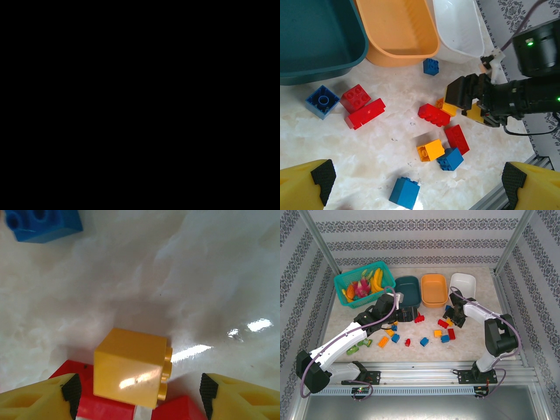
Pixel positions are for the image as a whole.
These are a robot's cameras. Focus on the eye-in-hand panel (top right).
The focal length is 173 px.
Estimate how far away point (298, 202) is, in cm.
6.8
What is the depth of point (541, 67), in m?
0.225
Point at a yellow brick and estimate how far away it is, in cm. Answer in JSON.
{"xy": [431, 150], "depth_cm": 32.5}
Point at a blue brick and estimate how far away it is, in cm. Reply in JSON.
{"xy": [405, 192], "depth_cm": 27.7}
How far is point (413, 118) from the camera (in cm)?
36.0
